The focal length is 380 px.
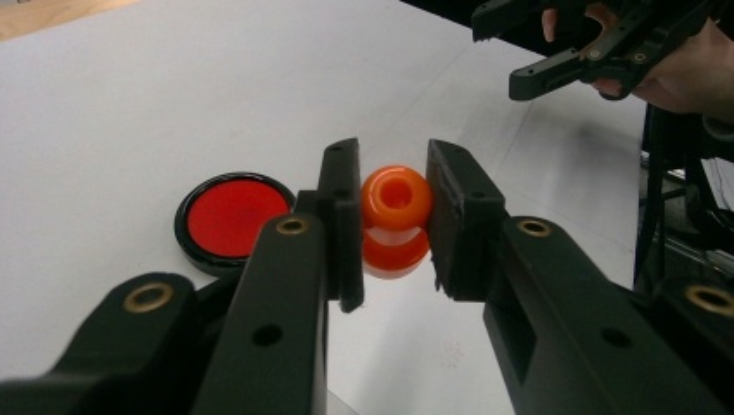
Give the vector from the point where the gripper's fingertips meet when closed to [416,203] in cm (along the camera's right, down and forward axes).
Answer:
(0.9, 0.3, -0.5)

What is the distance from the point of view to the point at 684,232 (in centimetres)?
123.5

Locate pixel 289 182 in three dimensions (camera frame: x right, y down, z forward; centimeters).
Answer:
(-5.2, -1.7, 25.2)

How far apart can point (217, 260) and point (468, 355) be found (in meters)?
0.139

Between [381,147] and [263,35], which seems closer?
[381,147]

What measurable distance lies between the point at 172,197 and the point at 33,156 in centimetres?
9.1

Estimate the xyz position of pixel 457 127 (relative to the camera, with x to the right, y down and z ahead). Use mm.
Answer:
(78, -69, 322)

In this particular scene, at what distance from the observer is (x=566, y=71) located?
22.4 cm

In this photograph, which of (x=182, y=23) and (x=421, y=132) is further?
(x=182, y=23)

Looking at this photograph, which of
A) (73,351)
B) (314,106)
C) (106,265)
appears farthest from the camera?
(314,106)

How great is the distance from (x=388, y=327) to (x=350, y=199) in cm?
13.3

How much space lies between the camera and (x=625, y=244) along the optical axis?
0.264m

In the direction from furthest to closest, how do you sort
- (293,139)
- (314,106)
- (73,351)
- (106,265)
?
(314,106)
(293,139)
(106,265)
(73,351)

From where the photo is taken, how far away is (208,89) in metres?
0.301

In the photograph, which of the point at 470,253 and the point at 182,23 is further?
the point at 182,23

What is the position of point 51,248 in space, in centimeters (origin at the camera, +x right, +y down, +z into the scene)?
(-16.6, 2.1, 19.5)

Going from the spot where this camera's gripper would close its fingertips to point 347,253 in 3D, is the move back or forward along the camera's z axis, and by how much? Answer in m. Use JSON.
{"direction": "back", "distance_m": 0.024}

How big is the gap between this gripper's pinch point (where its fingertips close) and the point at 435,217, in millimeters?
17

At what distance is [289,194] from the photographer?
0.228 metres

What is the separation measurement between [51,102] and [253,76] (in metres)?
0.143

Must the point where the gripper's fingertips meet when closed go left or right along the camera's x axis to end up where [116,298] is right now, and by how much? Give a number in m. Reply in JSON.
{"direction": "left", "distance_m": 0.044}

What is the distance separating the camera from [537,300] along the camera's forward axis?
62mm

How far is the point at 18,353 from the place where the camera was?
0.162 meters

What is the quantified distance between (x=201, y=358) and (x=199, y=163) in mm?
211

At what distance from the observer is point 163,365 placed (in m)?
0.051

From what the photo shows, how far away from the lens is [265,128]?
0.925 feet

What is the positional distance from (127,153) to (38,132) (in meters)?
0.058
